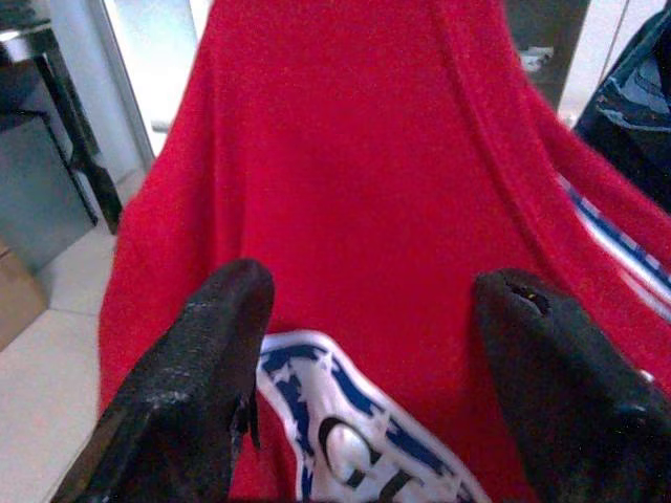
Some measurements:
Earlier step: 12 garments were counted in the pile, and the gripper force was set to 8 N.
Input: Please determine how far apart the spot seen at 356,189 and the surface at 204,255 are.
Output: roughly 63 millimetres
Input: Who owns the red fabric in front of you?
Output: I can't tell from the photo who owns it.
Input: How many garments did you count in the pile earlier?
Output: I counted 12 garments in the pile earlier.
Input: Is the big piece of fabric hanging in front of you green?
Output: No, it's red.
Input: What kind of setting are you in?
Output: Indoors, with a pale tiled floor
